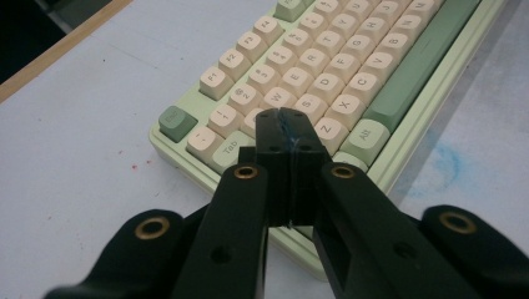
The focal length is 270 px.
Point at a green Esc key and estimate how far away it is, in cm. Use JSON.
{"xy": [176, 122], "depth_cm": 16.5}
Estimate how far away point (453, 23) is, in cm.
16.4
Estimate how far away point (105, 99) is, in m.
0.26
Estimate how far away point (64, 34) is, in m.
1.33
